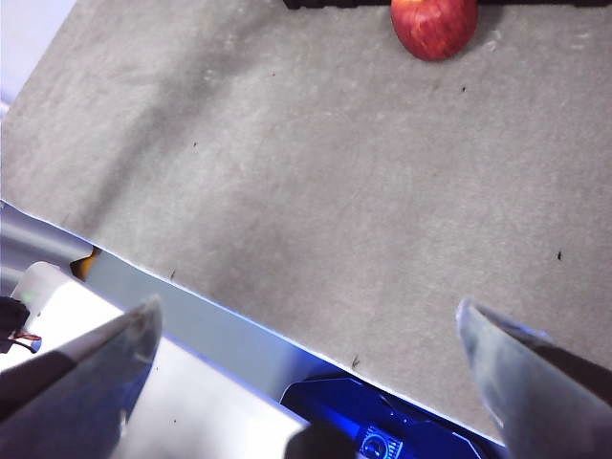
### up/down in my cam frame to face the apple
up

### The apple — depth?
34.7 cm

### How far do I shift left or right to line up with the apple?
9.8 cm right

